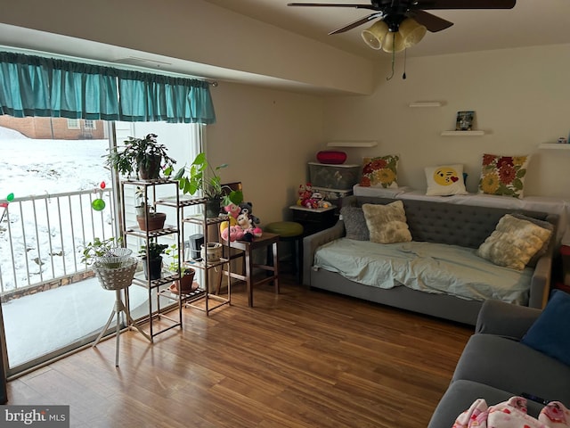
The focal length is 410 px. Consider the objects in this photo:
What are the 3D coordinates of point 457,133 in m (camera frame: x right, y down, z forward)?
(1.90, -0.89, 4.56)

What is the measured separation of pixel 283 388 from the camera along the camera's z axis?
263cm

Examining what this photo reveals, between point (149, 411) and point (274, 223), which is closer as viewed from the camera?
point (149, 411)

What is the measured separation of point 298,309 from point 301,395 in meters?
1.28

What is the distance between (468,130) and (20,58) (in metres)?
4.14

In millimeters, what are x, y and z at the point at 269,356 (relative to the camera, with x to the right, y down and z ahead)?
(-114, 1035, 3014)

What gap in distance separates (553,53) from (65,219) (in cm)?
508

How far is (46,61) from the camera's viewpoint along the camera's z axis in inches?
102

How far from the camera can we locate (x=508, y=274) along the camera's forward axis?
11.1 ft

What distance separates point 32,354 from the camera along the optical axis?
303cm

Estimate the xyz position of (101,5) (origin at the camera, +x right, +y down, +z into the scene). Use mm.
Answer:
(-1011, -1143, 2273)

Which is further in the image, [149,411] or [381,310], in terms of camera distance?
[381,310]

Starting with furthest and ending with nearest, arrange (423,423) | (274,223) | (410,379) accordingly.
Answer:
(274,223) > (410,379) > (423,423)

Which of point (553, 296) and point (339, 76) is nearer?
point (553, 296)

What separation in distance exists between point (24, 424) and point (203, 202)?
1960 mm

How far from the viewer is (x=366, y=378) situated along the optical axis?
274 cm

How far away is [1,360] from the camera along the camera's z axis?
250 centimetres

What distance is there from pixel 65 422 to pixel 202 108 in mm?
2588

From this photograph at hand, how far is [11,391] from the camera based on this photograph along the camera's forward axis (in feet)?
8.48

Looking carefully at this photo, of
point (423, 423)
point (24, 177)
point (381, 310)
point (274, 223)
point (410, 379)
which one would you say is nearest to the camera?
point (423, 423)

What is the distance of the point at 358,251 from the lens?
159 inches

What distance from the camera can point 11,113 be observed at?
8.09ft

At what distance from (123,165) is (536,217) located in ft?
11.9
